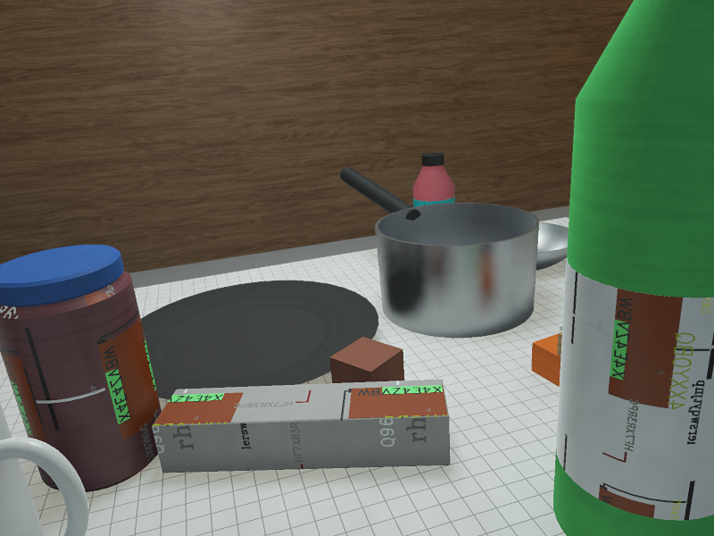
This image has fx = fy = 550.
Operator: What is the distance between the camera and the pot at pixel x=455, y=273? Report lengths in centimeters.
Robot: 51.7 centimeters.
Operator: How far does the camera sit from the box at pixel x=304, y=427? Report lengths in centimeters.
Robot: 36.5 centimeters.
Operator: What's the range from the camera to the plate at pixel x=254, y=334? Report lengths in centimeters.
Robot: 57.2 centimeters.
Operator: Find the distance between the spot at pixel x=105, y=263 and the camera. Report lengths in centimeters.
Robot: 34.7 centimeters.
Operator: Out of the jar at pixel x=79, y=361 and the spot at pixel x=501, y=232, which one is the farther away?
Robot: The spot at pixel x=501, y=232.
Operator: Camera-to-spot at pixel x=328, y=465 range? Report lengths in centimeters.
Robot: 37.4 centimeters.
Operator: The spot at pixel x=419, y=196 is how far from the camera? Report lengths in centimeters.
Robot: 73.7 centimeters.
Operator: Assess if the spot at pixel x=675, y=288 is at a larger distance from the camera than the spot at pixel x=171, y=342.
Robot: Nope.
